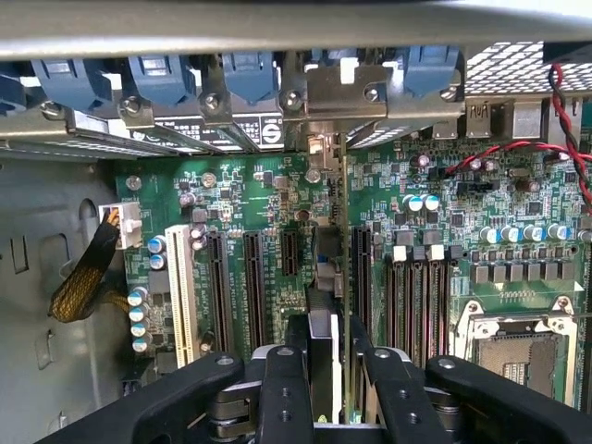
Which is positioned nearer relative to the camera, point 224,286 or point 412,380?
point 412,380

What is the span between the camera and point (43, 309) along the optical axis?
0.496 feet

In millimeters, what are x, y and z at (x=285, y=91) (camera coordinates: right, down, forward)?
(-3, -35, 93)

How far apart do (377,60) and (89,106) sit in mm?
71

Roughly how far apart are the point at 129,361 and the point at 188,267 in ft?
0.253

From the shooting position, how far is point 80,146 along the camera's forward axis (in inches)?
4.86

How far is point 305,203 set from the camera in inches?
8.13

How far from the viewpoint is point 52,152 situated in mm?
133

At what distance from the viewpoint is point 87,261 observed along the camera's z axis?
14.4 centimetres

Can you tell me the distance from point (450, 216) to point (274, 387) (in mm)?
158

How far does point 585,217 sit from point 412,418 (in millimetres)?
203

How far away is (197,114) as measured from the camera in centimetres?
9.5

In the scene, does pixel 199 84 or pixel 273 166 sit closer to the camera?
pixel 199 84

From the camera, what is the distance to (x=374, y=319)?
0.707 feet

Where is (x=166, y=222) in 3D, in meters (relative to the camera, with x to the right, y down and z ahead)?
(-0.073, -0.002, 0.206)

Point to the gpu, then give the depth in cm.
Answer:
(326, 305), 14.8 cm

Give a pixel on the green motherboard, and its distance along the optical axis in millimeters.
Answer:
(259, 200), 206 millimeters

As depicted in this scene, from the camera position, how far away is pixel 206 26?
2.01 inches
